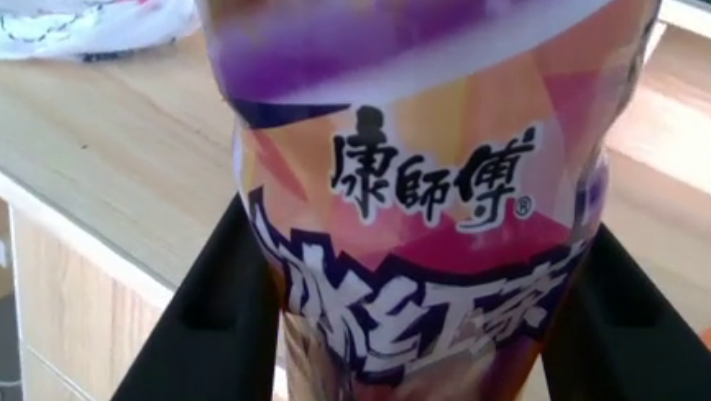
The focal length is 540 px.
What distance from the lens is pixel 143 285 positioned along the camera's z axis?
11.73 inches

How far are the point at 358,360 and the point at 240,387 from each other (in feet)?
0.066

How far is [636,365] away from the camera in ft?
0.239

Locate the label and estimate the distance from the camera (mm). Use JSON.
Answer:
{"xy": [431, 221], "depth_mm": 68}

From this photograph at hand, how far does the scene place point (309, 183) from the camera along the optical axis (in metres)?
0.070

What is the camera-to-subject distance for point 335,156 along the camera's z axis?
2.58 inches

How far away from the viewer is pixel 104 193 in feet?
1.137

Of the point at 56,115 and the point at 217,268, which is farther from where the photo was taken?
the point at 56,115

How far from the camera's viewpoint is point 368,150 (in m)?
0.064

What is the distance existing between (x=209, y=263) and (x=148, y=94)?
0.411 m

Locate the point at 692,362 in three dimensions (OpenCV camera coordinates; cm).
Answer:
(4.6, 2.2, 7.3)

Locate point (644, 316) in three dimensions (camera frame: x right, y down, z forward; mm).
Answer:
(44, 18, 82)

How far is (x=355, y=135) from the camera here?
0.063 meters

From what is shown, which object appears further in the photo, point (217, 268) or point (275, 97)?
point (217, 268)

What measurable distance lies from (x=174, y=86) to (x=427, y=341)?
457mm

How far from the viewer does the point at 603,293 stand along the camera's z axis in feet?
0.286

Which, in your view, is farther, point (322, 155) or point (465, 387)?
point (465, 387)
